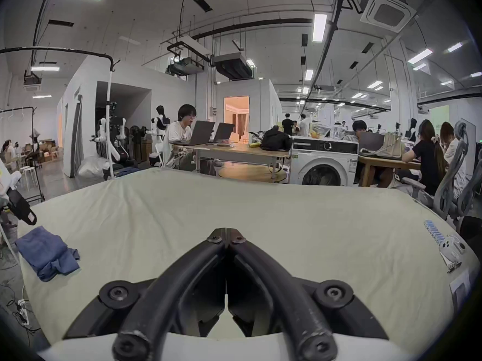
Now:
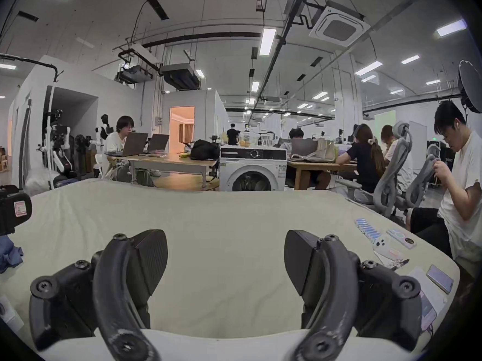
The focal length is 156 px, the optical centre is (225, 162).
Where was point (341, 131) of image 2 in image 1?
[398, 125]
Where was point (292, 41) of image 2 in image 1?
[344, 27]
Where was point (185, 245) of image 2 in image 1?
[288, 244]
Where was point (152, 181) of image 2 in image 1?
[215, 171]
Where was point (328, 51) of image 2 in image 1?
[379, 37]
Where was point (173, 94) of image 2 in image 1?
[226, 84]
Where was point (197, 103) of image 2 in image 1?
[251, 93]
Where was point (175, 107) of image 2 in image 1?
[228, 97]
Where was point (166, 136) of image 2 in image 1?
[231, 126]
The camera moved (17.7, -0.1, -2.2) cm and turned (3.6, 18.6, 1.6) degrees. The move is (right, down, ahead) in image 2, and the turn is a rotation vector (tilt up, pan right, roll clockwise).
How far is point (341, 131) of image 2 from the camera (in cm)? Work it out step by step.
Match in image 1: (398, 125)
Lens distortion: too large to triangulate
Depth ≈ 410.5 cm
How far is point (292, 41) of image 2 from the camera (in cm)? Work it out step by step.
Match in image 1: (344, 27)
Lens distortion: too large to triangulate
Depth ≈ 414.8 cm
